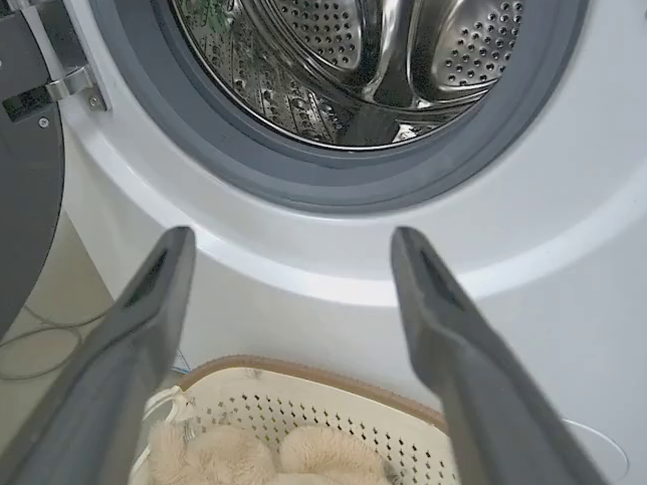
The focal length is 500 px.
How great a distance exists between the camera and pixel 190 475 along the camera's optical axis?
438mm

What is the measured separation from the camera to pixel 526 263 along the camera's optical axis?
35.1cm

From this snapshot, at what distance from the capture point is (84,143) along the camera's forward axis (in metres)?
0.44

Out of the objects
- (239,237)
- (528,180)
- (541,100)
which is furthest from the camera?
(239,237)

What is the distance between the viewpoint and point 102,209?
19.38 inches

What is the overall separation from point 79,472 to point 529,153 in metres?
0.31

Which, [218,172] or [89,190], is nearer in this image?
[218,172]

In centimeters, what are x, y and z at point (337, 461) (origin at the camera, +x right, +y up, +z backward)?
(1.2, -21.0, -48.5)

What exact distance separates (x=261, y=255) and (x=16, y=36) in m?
0.27

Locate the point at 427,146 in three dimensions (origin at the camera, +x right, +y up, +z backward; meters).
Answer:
(0.073, 0.069, -0.354)

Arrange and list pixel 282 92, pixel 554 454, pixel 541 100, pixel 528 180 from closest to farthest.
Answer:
1. pixel 554 454
2. pixel 541 100
3. pixel 528 180
4. pixel 282 92

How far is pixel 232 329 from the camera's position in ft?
1.75

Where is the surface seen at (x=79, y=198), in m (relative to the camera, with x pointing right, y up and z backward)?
(-0.256, 0.046, -0.495)

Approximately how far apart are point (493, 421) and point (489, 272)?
0.31m

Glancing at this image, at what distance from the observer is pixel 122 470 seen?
0.07 meters

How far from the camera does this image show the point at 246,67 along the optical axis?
0.67 meters

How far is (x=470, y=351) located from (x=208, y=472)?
42.3 centimetres

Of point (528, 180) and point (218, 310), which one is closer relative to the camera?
point (528, 180)

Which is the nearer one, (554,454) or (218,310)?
(554,454)

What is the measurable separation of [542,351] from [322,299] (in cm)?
17.7

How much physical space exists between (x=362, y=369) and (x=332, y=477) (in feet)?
0.33

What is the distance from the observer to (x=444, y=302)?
0.305ft

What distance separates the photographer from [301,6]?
2.256 ft
